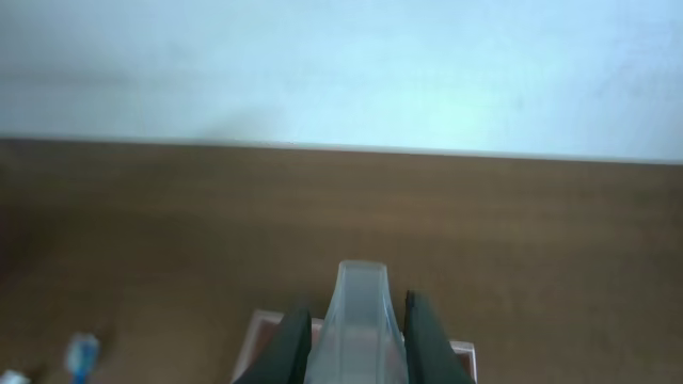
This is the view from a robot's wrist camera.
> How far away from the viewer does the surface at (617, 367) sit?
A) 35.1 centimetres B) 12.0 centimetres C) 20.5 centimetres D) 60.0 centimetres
A) 35.1 centimetres
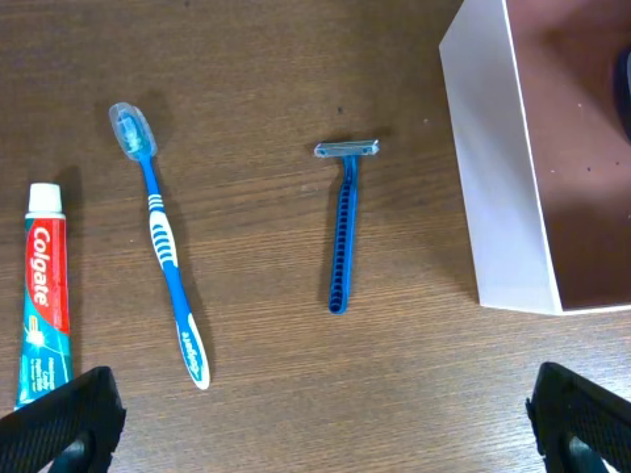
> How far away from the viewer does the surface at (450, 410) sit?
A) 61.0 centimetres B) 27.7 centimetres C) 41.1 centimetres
B) 27.7 centimetres
